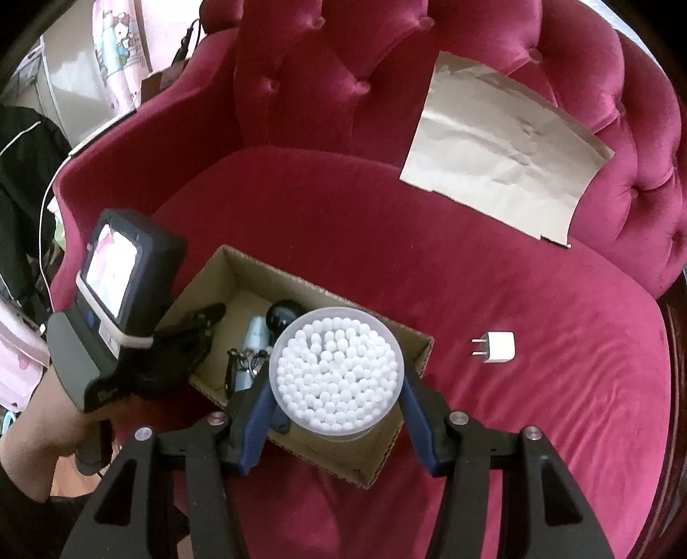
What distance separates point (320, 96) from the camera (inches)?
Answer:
Point (320, 96) sits 14.8in from the camera.
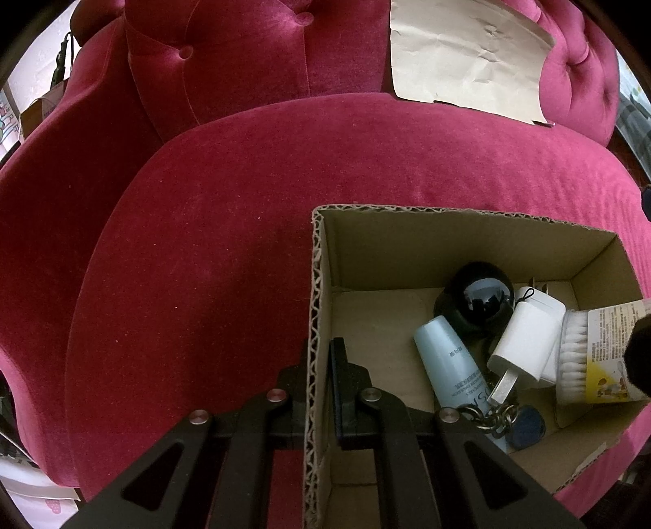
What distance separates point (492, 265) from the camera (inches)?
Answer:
Point (492, 265) sits 4.3in from the camera.
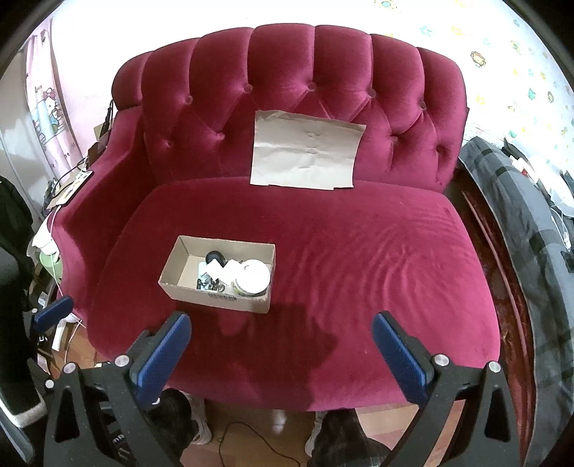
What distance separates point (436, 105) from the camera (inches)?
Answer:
Point (436, 105) sits 17.9in from the camera.
